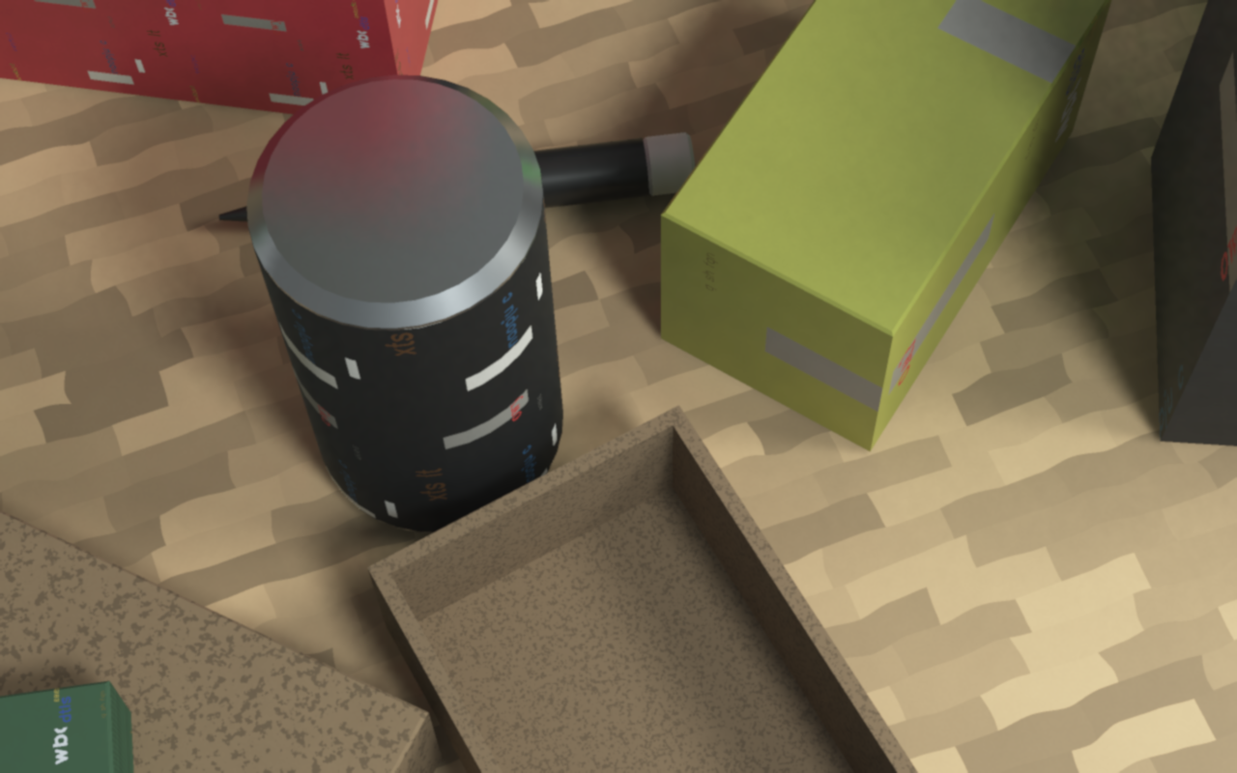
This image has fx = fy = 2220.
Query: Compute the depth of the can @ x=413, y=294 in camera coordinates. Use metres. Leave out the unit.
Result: 0.479
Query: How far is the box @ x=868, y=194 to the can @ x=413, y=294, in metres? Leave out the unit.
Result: 0.132
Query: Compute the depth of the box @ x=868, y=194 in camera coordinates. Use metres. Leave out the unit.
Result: 0.553
